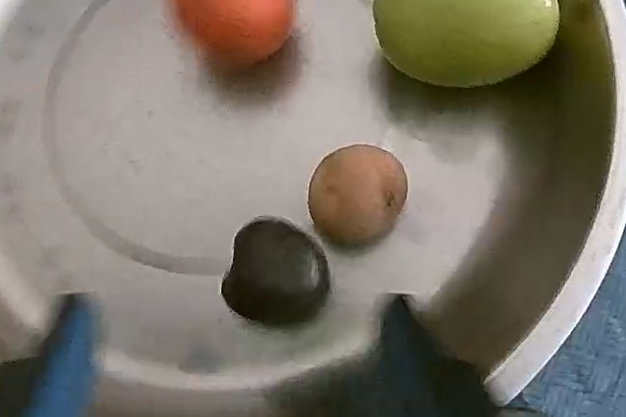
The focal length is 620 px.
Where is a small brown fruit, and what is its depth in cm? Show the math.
Pixel: (359, 187)
Edge pixels: (358, 144), (358, 245)
Apparent span = 245 - 144 = 101 px
True span ≈ 2.5 cm
Depth = focal length * true span / apparent span = 620 * 2.5 / 101 = 15.3 cm
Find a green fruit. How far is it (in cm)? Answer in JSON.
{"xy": [470, 11], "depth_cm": 14.0}
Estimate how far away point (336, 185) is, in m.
0.15
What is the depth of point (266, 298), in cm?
14.3
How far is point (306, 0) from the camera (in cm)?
18.9
